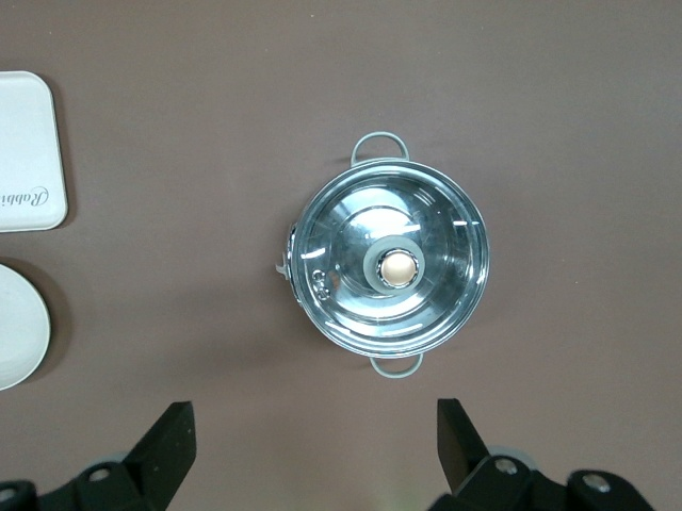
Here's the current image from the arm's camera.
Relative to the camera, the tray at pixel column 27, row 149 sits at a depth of 58.5cm.
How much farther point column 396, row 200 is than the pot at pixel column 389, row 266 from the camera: 14.0cm.
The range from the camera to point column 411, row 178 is 50.6cm.
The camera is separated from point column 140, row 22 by 57.6cm.
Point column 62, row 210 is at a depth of 59.6cm.
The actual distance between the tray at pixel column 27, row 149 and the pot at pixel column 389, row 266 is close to 54.8cm.
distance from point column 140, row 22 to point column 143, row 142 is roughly 16.5cm
